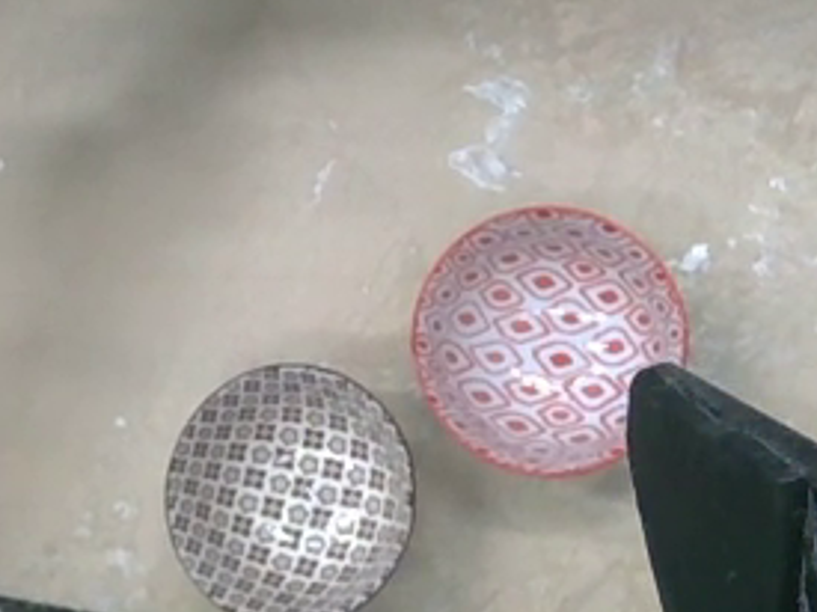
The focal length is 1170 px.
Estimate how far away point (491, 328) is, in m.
0.526
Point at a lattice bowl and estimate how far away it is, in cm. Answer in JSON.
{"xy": [286, 494], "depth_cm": 53.1}
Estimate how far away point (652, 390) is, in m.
0.138
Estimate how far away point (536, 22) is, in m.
0.594
